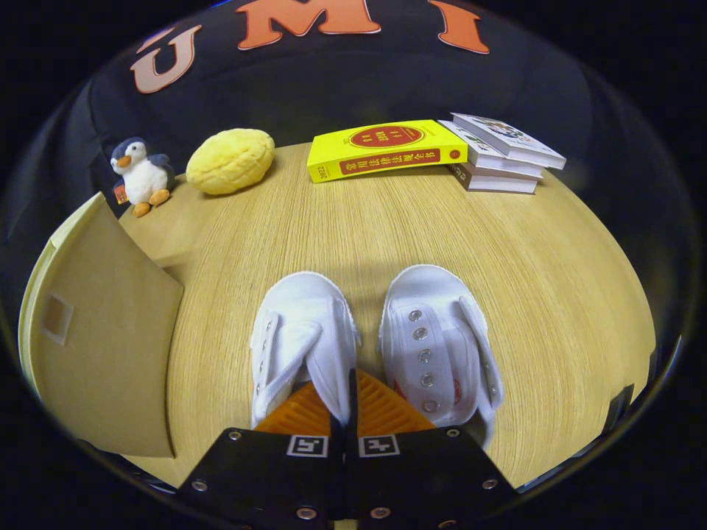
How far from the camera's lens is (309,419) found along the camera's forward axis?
0.087 meters

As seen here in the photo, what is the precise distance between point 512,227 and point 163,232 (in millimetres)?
557

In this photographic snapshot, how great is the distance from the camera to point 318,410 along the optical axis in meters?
0.095

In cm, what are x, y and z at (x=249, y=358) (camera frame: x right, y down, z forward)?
(-9.7, 9.9, 19.5)

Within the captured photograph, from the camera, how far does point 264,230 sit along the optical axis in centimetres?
30.0

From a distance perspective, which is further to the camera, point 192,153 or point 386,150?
point 192,153

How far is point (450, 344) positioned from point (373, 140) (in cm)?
36.6

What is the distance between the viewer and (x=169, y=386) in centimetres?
16.7

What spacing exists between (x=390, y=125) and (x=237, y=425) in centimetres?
57.2

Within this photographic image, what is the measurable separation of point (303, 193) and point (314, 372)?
0.983 ft

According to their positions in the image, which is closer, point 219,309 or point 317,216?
point 219,309

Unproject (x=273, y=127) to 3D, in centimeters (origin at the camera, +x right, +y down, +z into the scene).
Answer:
(-20.6, -42.1, 51.8)

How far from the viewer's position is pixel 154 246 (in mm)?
311

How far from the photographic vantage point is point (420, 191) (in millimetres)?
329

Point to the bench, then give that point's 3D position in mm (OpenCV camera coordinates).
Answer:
[381, 221], at (34, -61, 293)

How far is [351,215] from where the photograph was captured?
0.997ft

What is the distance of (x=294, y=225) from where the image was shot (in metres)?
0.300

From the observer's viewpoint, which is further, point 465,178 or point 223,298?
point 465,178
